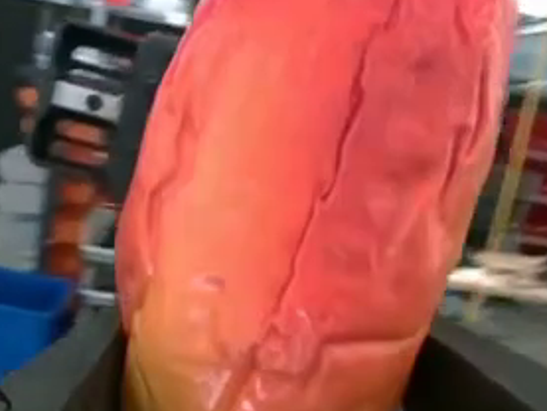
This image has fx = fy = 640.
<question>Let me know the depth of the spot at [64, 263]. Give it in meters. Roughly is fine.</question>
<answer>It's 2.66 m away.</answer>
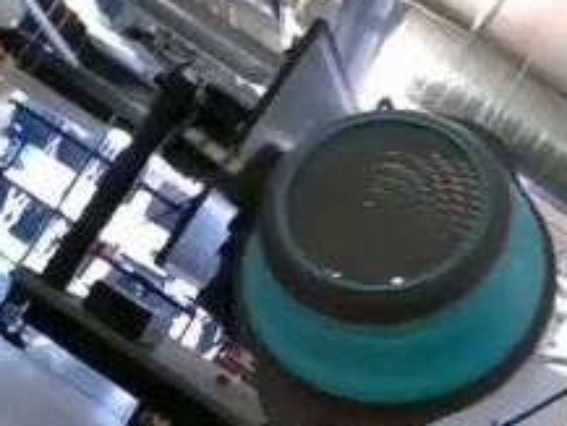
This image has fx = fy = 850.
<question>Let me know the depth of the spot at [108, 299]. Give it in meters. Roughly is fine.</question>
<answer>It's 1.29 m away.</answer>
